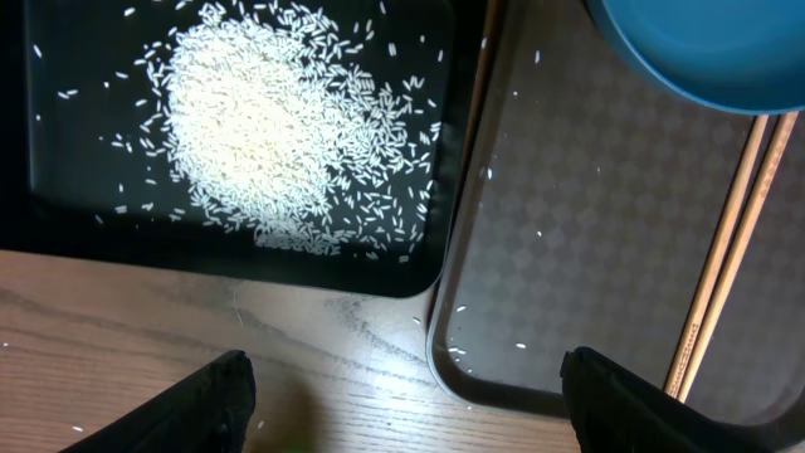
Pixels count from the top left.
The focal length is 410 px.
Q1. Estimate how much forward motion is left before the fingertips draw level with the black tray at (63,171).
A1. approximately 16.9 cm

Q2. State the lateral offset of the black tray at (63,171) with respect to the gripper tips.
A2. left by 21.2 cm

